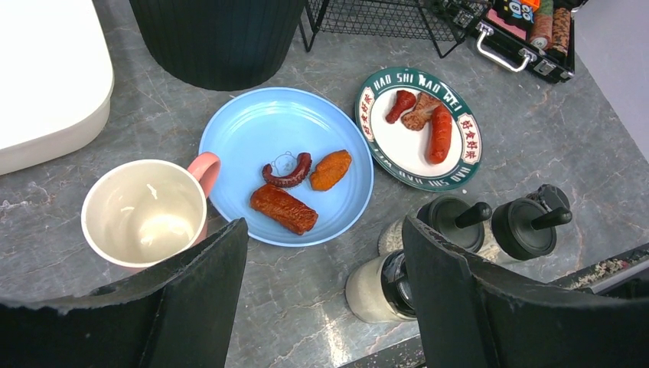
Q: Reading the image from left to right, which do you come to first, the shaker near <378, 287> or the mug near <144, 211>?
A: the mug
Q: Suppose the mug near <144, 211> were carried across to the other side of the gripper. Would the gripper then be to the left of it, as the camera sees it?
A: yes
